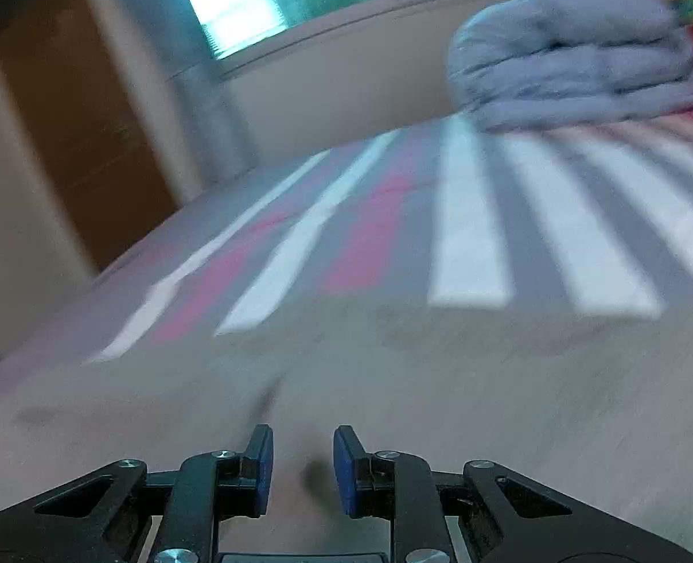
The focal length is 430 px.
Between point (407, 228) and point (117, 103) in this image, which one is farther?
point (117, 103)

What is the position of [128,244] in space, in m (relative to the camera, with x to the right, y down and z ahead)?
(-1.125, -0.216, 2.024)

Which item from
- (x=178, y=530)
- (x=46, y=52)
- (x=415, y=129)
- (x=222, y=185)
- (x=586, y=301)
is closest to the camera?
(x=178, y=530)

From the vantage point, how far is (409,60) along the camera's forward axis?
145.1cm

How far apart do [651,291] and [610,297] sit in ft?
0.09

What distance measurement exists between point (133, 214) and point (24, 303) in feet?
2.45

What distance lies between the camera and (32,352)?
0.53m

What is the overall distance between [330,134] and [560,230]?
57.58 inches

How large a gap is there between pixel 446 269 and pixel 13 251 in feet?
7.45

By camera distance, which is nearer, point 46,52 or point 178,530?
point 178,530

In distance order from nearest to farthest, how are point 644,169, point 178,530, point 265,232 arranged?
point 178,530, point 644,169, point 265,232

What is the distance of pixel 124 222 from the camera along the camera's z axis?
1961mm

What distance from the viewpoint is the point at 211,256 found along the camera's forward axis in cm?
54.6

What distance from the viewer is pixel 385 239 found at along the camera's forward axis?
0.39 meters

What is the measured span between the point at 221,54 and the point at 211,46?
5.8 centimetres

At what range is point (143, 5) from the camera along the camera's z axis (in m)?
1.32

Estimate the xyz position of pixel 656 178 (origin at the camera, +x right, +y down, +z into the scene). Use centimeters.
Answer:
(29.7, -10.7, 32.3)

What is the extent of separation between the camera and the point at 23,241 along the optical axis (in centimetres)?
177.8

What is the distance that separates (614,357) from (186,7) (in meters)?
1.89

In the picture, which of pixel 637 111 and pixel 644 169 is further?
pixel 637 111

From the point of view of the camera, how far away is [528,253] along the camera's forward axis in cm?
28.0

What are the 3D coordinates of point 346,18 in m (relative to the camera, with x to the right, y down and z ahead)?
(0.022, -1.013, 1.419)

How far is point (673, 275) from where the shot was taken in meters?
0.21
